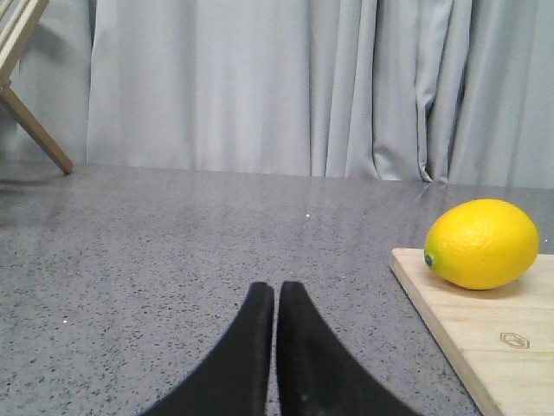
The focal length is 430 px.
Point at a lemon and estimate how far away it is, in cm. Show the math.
Position in the image: (481, 243)
Opposite edges: (482, 199), (482, 289)
Size in the image = 289 − 199 = 90 px
Physical size ≈ 6.9 cm
Depth = focal length × physical size ÷ size in the image = 430 × 6.9 ÷ 90 = 33.0 cm
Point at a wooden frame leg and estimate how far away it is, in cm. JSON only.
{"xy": [30, 122], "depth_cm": 54.2}
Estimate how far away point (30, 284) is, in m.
0.34
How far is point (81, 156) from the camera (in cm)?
71.9
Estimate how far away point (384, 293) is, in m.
0.35
